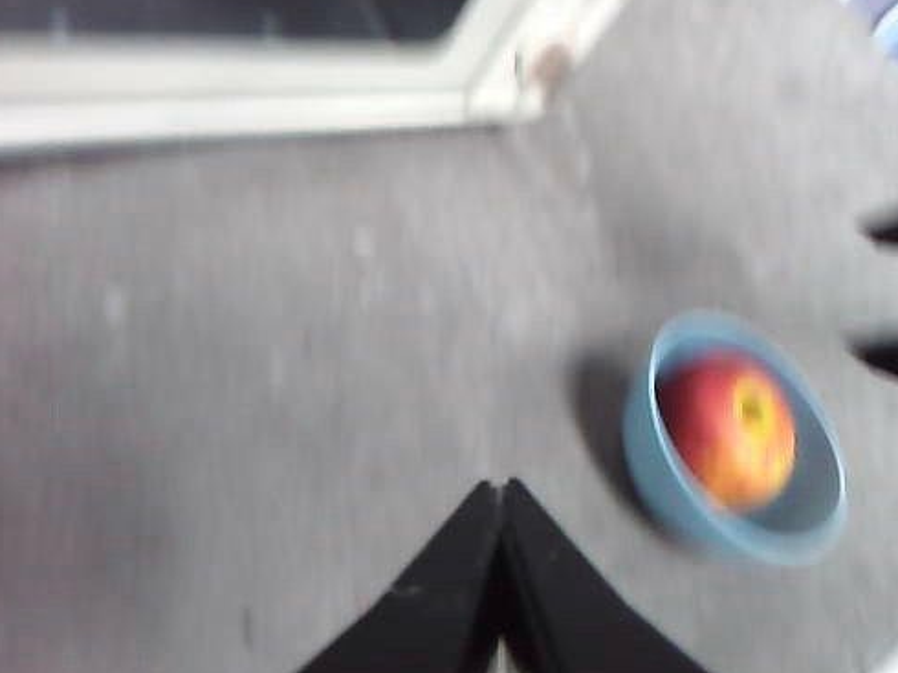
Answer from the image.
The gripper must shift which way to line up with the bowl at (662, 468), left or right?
Right.
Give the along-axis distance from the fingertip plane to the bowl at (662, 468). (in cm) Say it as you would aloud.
Twenty-three centimetres.
